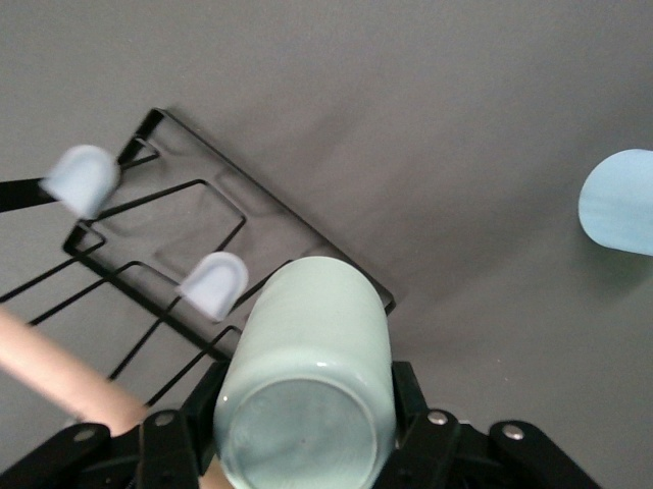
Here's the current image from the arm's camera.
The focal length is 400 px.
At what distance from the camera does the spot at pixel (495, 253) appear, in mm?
about 313 mm

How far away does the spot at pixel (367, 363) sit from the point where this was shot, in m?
about 0.12 m

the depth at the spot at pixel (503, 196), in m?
about 0.30 m

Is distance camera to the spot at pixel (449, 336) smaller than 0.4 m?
yes

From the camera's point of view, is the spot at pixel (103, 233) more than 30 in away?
no

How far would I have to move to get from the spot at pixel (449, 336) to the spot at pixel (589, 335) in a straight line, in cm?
about 12 cm

